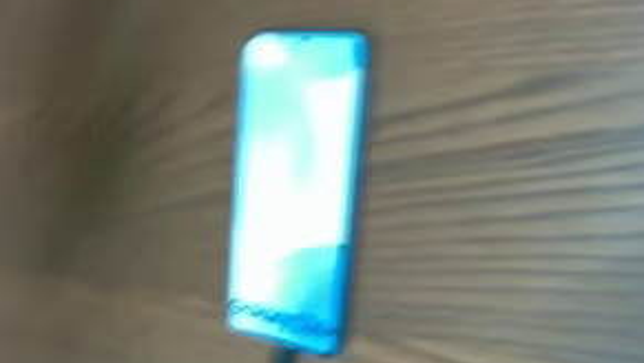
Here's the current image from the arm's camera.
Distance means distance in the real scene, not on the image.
The Euclidean distance from point (x=264, y=144) to point (x=209, y=69) measures 0.06 m.
Measured point to point, point (x=25, y=9) and point (x=284, y=127) are 0.25 m apart.
The estimated distance from point (x=78, y=268) to point (x=244, y=257) is 0.16 m.
Relative to the camera, point (x=209, y=69) sits at a depth of 0.41 m.
The depth of point (x=264, y=144) is 0.38 m.
The z-distance from the camera to point (x=284, y=127) is 0.37 m.
The depth of point (x=78, y=268) is 0.49 m.
